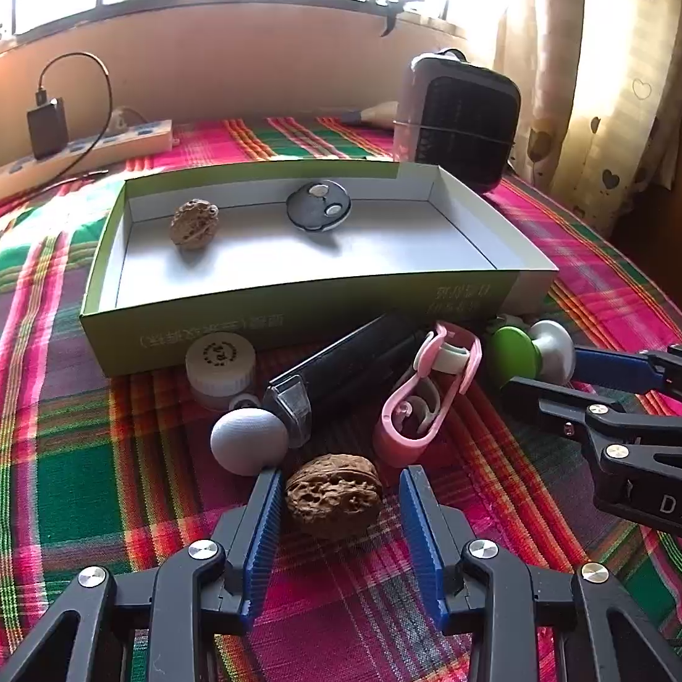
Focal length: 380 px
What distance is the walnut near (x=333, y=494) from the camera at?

104 millimetres

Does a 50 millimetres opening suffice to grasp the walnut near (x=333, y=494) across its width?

yes

